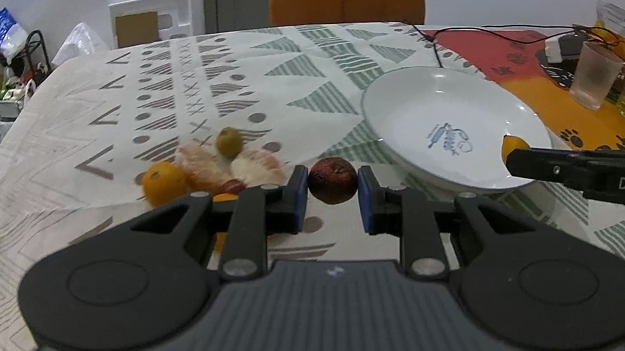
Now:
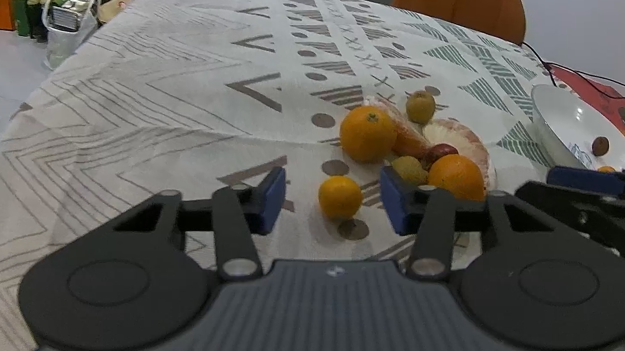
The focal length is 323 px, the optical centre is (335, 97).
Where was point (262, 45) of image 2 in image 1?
[109, 119]
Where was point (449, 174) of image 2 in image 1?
hidden
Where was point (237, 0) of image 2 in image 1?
[102, 76]
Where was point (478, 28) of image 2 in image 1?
[373, 13]
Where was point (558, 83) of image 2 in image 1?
[442, 53]
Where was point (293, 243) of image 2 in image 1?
hidden
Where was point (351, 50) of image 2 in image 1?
[186, 98]
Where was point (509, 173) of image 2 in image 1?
hidden
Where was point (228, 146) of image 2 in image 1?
[75, 217]
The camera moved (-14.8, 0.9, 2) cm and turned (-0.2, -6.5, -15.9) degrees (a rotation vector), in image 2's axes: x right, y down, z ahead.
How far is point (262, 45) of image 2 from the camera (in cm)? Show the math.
In image 1: (109, 119)
Lens distortion: too large to triangulate
Estimated depth: about 30.9 cm
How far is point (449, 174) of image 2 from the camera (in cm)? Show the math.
In image 1: hidden, so can't triangulate
Estimated depth: about 17.8 cm
